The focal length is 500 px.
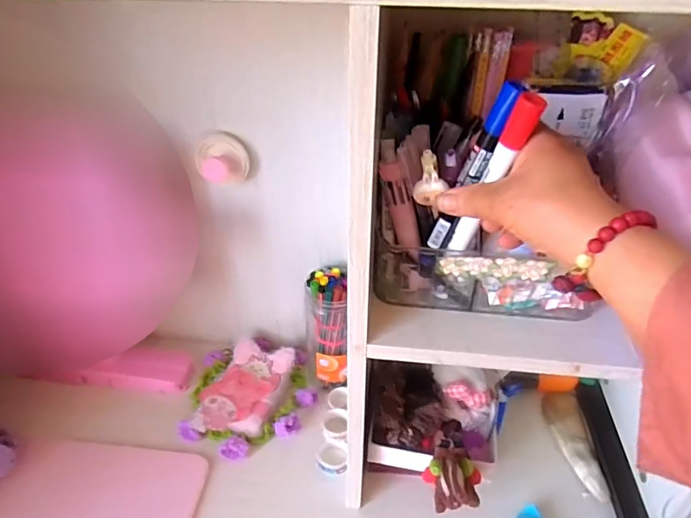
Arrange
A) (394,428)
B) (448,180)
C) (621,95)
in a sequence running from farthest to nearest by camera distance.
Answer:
1. (394,428)
2. (621,95)
3. (448,180)

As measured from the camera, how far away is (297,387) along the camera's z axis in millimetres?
640

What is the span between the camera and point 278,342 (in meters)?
0.689

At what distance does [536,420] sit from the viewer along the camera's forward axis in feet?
2.034

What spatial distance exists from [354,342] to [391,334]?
1.21 inches

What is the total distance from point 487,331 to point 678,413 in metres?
0.170

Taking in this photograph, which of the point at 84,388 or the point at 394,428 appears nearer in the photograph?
the point at 394,428

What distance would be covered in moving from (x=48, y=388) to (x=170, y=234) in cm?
27.8

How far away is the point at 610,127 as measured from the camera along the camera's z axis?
39.5 cm

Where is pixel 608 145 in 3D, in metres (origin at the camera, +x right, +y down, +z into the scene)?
(0.209, -0.090, 0.398)

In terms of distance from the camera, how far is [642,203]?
34.2 cm

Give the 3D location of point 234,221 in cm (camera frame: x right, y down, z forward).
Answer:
(-12.7, -4.3, 57.3)

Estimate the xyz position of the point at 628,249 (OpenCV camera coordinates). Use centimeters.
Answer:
(14.1, -0.5, 25.0)

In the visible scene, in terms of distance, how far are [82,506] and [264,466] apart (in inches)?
7.06

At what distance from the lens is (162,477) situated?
0.534 meters

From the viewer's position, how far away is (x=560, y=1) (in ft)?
0.762

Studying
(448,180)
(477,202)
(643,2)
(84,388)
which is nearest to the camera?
(643,2)

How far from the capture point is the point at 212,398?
58.7 cm

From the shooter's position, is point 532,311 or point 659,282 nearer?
point 659,282

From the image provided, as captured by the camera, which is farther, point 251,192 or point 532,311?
point 251,192

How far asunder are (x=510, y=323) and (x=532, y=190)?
0.464ft

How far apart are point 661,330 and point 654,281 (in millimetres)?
23

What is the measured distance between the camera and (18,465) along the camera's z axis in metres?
0.516
